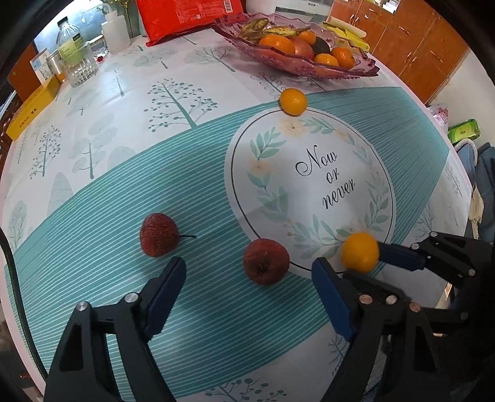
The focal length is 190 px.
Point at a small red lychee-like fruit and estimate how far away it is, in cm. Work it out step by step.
Position in the image: (265, 260)
Opposite edges: (245, 248), (284, 274)
Size in the image = √((284 − 245)² + (274 − 248)²) = 47 px
Actual size ≈ 3.2 cm
Depth = focal length × actual size / size in the image = 190 × 3.2 / 47 = 12.9 cm
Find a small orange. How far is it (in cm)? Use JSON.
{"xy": [293, 99], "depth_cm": 18.0}
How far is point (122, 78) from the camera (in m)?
0.217
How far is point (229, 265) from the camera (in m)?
0.143
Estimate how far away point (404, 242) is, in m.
0.165
